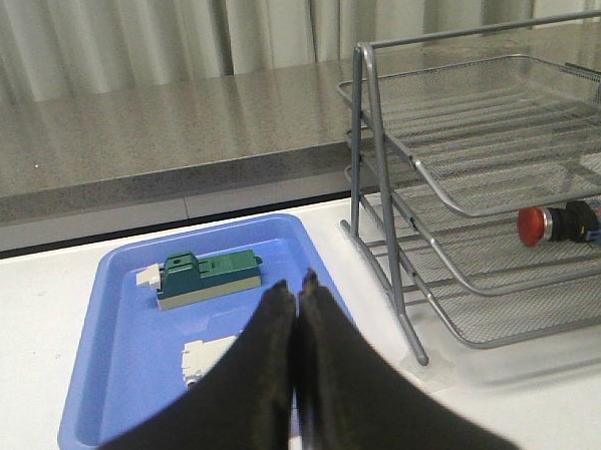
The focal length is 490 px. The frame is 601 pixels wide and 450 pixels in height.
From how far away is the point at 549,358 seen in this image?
449 millimetres

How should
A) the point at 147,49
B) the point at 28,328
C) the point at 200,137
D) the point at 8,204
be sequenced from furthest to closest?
the point at 147,49, the point at 200,137, the point at 8,204, the point at 28,328

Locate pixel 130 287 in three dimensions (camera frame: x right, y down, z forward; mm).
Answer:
(-211, 77, 614)

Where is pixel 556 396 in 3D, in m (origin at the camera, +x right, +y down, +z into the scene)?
(0.210, 0.141, 0.416)

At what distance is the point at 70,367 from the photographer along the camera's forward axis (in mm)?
510

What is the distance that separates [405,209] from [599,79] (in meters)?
0.271

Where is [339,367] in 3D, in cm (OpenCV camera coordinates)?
(0.6, 2.3, 8.0)

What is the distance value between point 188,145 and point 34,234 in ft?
0.852

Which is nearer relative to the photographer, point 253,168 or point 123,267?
point 123,267

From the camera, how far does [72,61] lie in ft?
3.900

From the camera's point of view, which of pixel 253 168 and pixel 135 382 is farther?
pixel 253 168

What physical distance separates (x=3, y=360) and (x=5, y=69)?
0.928 metres

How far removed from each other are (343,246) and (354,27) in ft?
2.570

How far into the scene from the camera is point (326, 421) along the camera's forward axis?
71mm

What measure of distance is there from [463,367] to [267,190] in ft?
1.308

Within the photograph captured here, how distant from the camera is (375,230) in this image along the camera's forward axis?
2.176 feet

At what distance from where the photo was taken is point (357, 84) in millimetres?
505

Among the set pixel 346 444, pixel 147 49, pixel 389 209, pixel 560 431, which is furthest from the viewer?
pixel 147 49

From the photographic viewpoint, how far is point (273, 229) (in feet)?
2.215

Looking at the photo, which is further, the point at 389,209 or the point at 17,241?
the point at 17,241

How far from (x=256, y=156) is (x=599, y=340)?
0.471m

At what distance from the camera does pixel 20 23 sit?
3.643ft

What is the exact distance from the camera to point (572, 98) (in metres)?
0.565
